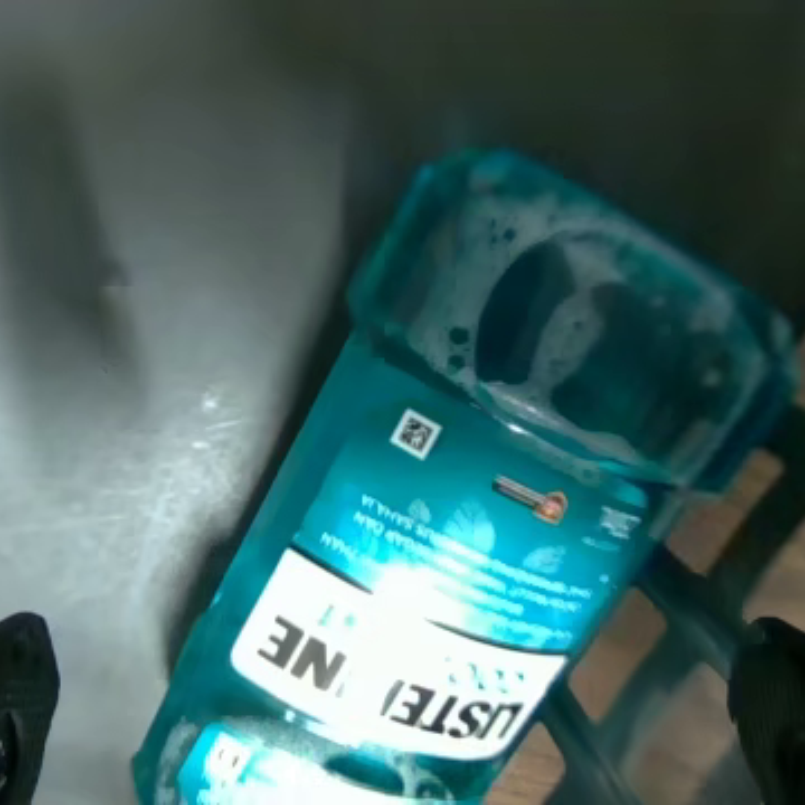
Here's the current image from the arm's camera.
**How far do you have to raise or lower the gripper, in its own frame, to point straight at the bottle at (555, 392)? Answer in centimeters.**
It's 2.6 centimeters up.

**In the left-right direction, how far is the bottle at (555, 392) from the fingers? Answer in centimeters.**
My estimate is 2.5 centimeters right.

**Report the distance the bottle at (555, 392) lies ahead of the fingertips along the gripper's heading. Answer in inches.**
Estimated 1.1 inches.

